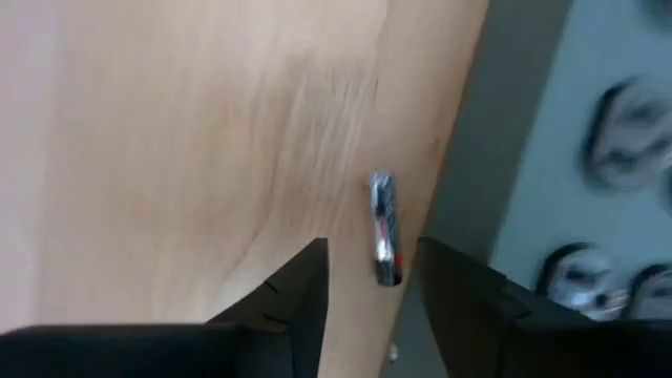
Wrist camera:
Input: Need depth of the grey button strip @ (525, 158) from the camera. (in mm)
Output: 91 mm.
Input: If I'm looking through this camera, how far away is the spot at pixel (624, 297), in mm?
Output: Roughly 107 mm from the viewpoint.
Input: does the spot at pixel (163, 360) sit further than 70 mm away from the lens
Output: No.
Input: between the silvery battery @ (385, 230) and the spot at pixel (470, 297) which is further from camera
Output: The silvery battery @ (385, 230) is the more distant one.
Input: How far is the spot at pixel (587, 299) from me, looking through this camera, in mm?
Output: 100 mm, roughly.
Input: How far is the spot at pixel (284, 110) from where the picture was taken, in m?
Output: 0.112 m or so.
